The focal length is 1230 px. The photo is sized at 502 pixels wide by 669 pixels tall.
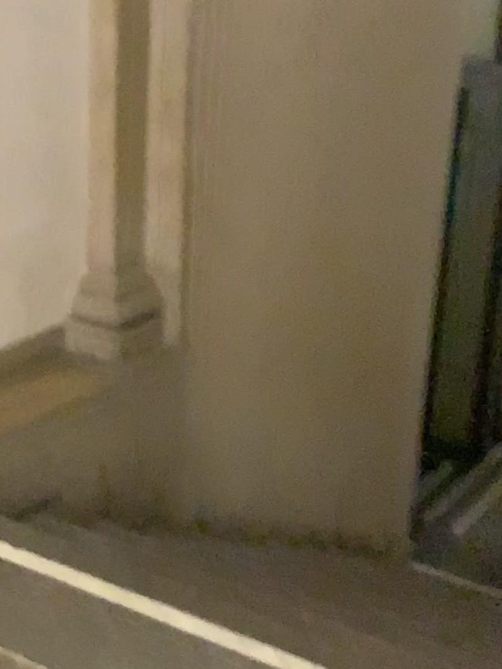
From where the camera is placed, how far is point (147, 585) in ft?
9.75

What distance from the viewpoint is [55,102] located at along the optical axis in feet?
12.9

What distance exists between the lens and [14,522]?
141 inches

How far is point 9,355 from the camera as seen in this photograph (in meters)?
4.03

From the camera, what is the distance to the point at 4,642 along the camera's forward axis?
8.46ft

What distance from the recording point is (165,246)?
4.23 m

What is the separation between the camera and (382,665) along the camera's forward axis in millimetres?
2933

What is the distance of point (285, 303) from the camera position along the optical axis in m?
4.94

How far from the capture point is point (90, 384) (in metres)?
3.99
